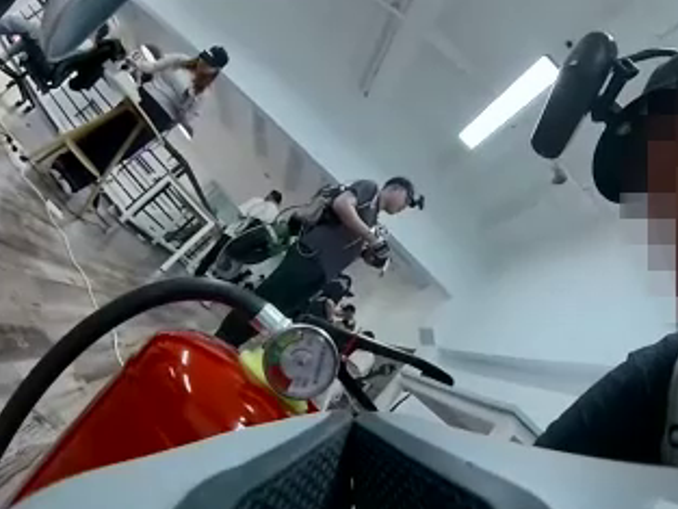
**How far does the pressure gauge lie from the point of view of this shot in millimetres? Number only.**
155

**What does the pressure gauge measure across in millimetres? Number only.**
36

